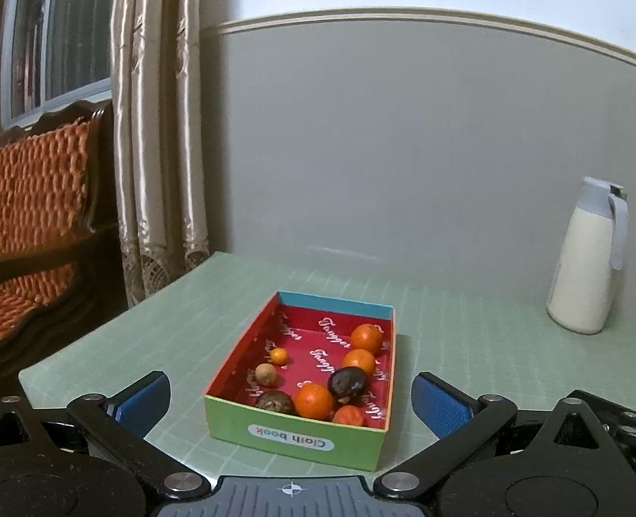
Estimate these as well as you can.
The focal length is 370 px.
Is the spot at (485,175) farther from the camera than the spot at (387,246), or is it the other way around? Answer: Farther: the spot at (387,246)
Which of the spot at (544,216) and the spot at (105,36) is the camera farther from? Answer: Looks like the spot at (105,36).
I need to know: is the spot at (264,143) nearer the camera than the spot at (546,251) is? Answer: No
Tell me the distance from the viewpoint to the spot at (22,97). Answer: The camera is 130.1 centimetres from the spot at (22,97).
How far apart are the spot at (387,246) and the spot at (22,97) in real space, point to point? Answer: Close to 190.0 centimetres.
